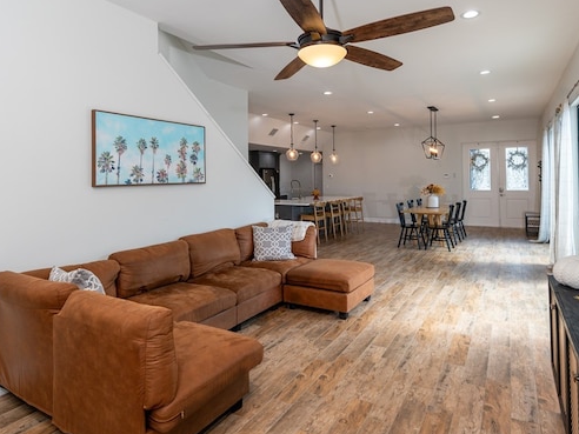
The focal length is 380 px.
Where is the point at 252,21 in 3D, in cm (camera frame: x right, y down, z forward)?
(-35, -189, 371)

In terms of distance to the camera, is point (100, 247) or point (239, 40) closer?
point (100, 247)

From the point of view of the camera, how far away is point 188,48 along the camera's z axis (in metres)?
4.71

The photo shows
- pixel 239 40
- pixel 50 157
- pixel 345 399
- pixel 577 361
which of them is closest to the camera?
pixel 577 361

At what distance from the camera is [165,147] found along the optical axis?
12.6ft

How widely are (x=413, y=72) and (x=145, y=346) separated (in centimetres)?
516

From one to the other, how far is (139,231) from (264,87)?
11.8 ft

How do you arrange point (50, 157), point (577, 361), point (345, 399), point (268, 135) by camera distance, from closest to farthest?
point (577, 361) < point (345, 399) < point (50, 157) < point (268, 135)

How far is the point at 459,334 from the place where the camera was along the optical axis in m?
3.29

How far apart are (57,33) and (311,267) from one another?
117 inches

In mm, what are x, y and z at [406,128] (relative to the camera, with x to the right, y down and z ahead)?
(3530, -2647, 11190)

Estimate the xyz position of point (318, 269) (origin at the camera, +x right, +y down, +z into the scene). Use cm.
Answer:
(31, 56, 395)

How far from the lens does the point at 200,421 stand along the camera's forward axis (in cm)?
203

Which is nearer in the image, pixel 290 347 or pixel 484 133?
pixel 290 347

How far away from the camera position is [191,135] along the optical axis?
4132 mm

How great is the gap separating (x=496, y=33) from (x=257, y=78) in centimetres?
322

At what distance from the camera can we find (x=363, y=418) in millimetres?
2187

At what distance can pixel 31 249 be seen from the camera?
2.84m

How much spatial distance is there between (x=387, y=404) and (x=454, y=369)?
27.9 inches

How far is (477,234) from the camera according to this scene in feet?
29.1

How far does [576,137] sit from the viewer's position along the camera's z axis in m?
4.55

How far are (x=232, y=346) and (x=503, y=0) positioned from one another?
11.8ft

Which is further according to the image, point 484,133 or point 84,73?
point 484,133
